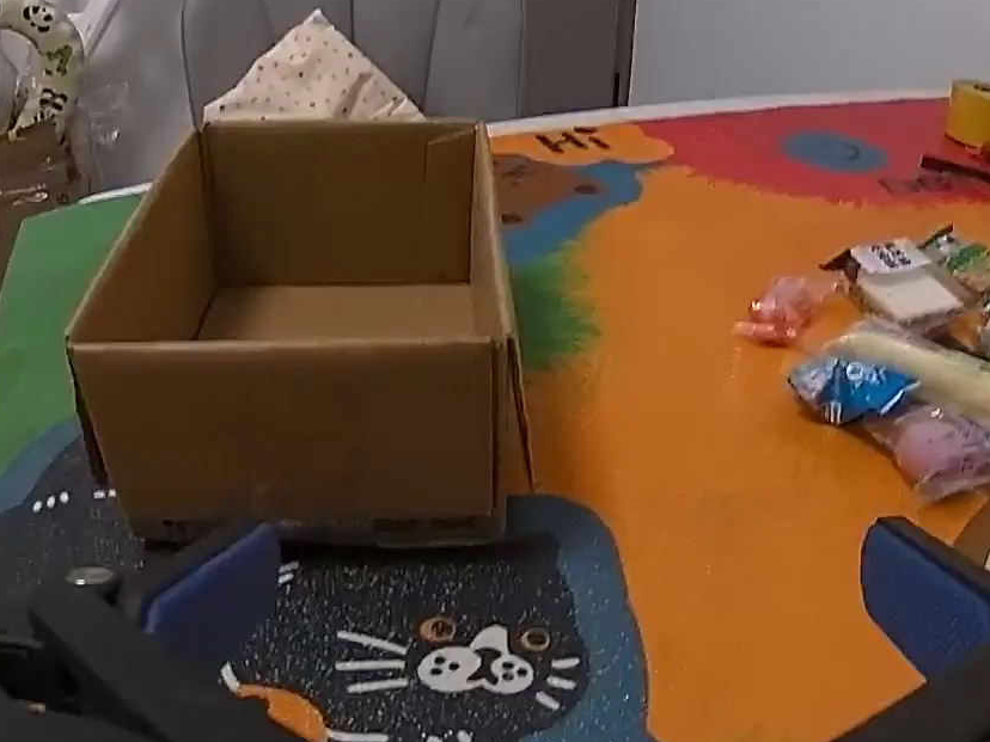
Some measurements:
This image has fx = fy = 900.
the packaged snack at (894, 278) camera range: 50 cm
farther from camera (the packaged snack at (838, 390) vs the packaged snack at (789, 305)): The packaged snack at (789, 305)
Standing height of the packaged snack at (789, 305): 2 cm
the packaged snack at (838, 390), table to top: 3 cm
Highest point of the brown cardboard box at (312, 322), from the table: 10 cm
